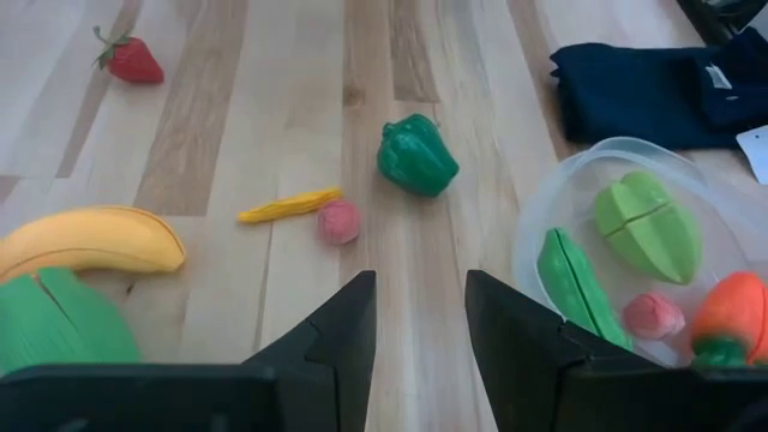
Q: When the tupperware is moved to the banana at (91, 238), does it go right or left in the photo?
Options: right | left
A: left
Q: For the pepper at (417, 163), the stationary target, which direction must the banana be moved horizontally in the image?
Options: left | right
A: right
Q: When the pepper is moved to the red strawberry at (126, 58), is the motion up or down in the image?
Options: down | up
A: up
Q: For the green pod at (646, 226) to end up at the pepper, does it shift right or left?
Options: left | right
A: left
